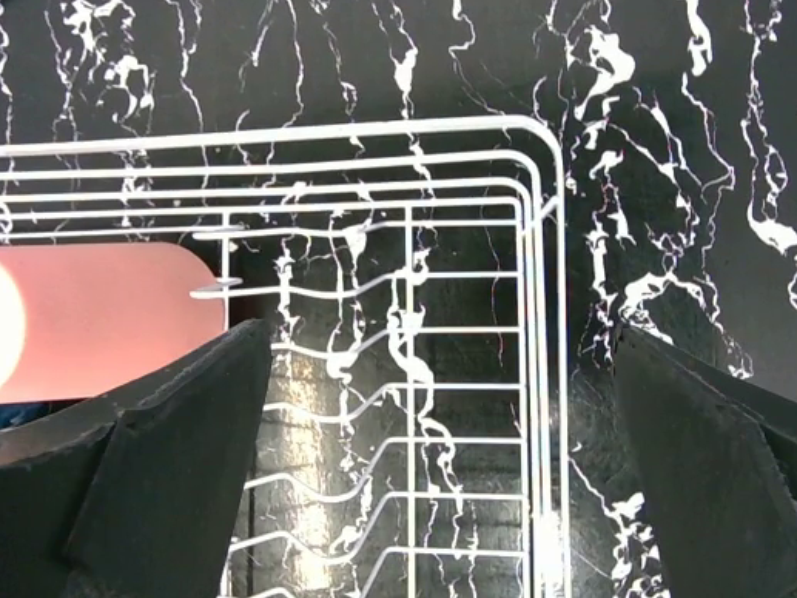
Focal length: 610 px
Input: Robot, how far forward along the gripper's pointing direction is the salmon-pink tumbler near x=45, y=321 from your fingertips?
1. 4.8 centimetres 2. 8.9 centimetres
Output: 1
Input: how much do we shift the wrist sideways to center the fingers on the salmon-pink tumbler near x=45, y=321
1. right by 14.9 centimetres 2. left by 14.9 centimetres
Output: 2
